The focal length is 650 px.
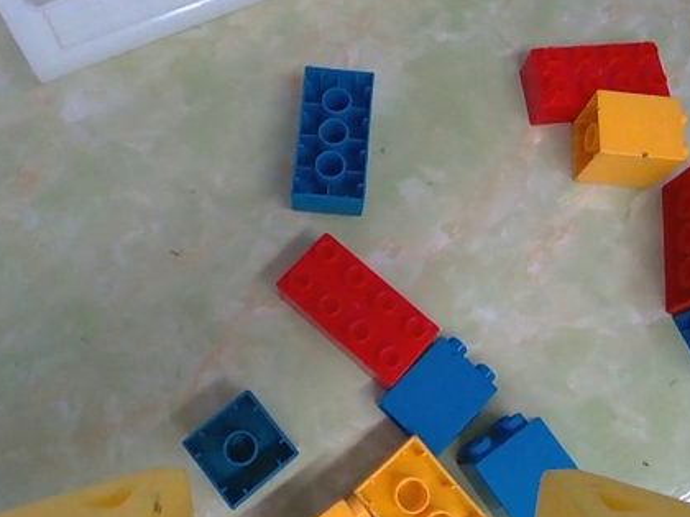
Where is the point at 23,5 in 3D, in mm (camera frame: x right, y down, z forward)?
(-132, -104, 266)

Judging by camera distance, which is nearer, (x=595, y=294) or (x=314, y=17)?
(x=595, y=294)

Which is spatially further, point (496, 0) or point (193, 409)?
point (496, 0)

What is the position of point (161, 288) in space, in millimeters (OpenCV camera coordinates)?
(-80, 13, 285)

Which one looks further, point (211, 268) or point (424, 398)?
point (211, 268)

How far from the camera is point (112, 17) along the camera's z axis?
0.921 feet

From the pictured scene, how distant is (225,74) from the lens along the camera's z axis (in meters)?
0.318

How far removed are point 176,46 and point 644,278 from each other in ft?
0.825

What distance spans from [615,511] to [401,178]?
240mm

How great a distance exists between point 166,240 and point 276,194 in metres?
0.054

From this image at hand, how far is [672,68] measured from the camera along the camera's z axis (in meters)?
0.331

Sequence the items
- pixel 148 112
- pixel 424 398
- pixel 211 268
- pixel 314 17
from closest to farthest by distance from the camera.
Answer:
pixel 424 398 → pixel 211 268 → pixel 148 112 → pixel 314 17

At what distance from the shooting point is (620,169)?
294mm

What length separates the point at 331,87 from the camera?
0.994 feet

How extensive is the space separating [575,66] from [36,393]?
28.2 centimetres

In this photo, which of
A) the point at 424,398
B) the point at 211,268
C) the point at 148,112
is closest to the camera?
the point at 424,398

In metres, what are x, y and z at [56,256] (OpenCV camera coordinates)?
(-0.127, -0.001, 0.287)

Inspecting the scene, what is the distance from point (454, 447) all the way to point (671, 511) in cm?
20.2

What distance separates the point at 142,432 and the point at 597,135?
0.234 metres

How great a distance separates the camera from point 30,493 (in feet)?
0.844

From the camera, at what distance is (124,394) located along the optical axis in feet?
0.887

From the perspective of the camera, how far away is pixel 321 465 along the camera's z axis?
26.5 centimetres

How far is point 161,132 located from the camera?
307 mm
